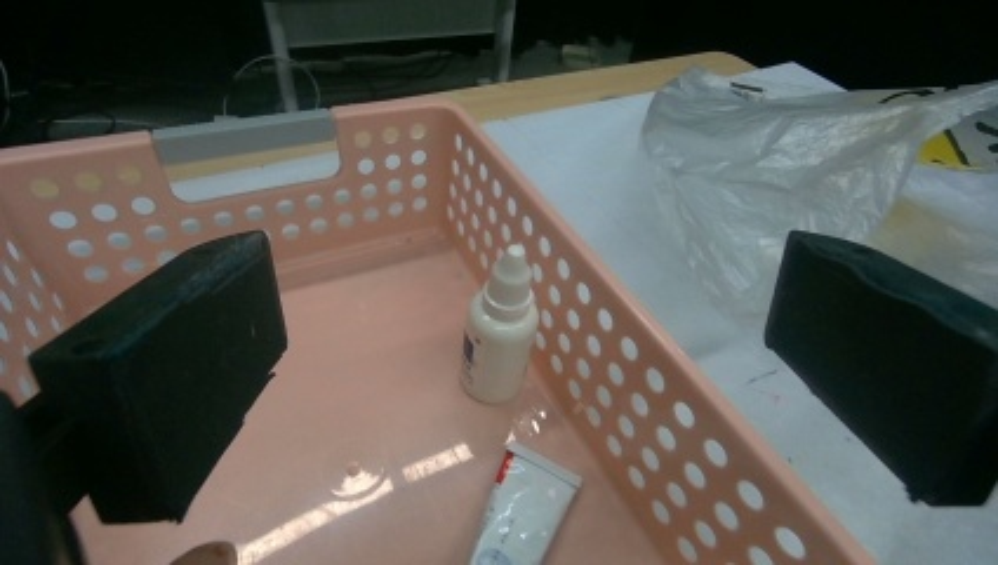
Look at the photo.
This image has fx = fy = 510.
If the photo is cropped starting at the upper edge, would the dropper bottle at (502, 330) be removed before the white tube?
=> Yes
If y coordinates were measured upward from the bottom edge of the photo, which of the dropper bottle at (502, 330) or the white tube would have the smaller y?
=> The white tube
